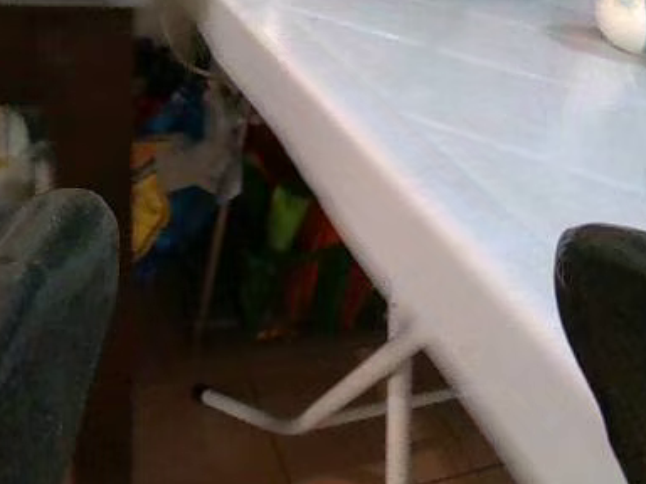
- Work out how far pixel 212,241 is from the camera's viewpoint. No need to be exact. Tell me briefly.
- Around 104 centimetres.
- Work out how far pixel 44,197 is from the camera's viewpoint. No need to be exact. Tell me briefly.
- Looks like 9 centimetres.
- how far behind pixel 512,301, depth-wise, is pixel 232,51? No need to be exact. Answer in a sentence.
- Pixel 232,51 is farther by 21 centimetres.
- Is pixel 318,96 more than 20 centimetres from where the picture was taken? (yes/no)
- Yes
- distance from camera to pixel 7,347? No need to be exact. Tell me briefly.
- About 6 centimetres from the camera.
